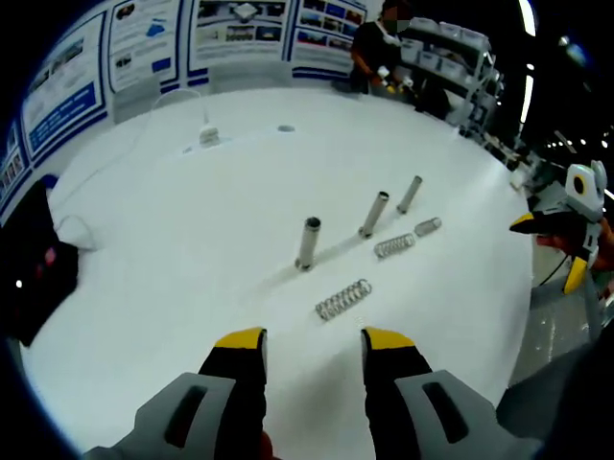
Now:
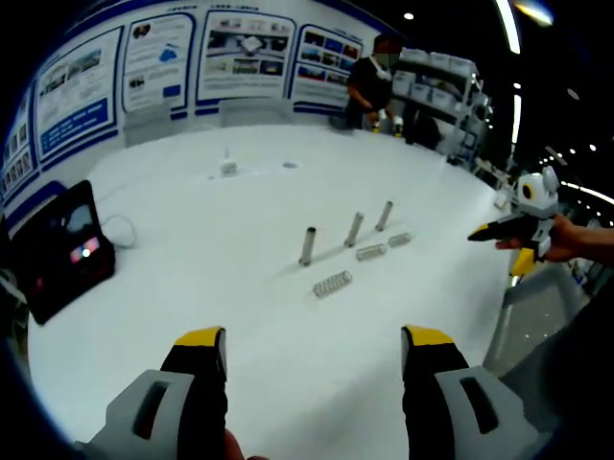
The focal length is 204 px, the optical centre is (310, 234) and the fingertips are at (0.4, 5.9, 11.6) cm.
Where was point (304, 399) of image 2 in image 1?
out of view
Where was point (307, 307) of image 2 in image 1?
[310, 333]
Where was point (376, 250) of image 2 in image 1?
[401, 243]
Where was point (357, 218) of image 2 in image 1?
[380, 198]
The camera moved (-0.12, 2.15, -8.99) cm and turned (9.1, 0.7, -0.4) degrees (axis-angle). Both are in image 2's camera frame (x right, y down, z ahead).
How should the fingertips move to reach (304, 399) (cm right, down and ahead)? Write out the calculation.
Match in image 1: out of view, so can't triangulate
Depth by eye: about 14.1 cm
Right of the camera: about -0.5 cm
Down from the camera: about 15.0 cm
Offset = (right, down, depth) - fingertips = (-0.5, 15.0, 14.1) - (0.4, 5.9, 11.6) = (-0.9, 9.1, 2.5) cm
Would the fingertips close on that exact spot? no
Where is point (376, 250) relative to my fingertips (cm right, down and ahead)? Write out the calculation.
Match in image 1: (401, 243)
Lens distortion: small
With the camera's turn undone = (401, 243) rotated by (-9.1, -0.7, 0.4) degrees = (400, 276)
Shift in y = 276 - 250 = 26 px
Pixels from centre = 276 - 234 = 42 px
Depth = (focal length * move down - pixels from centre * move ahead) / shift = (204 * 2.15 - 42 * (-8.99)) / 26 = (438.6 - (-377.58)) / 26 = 816.18 / 26 = 31.4 cm
Right of the camera: about 10.6 cm
Down from the camera: about 2.5 cm
Offset = (right, down, depth) - fingertips = (10.6, 2.5, 31.4) - (0.4, 5.9, 11.6) = (10.2, -3.4, 19.8) cm
Would the fingertips close on that exact spot? no
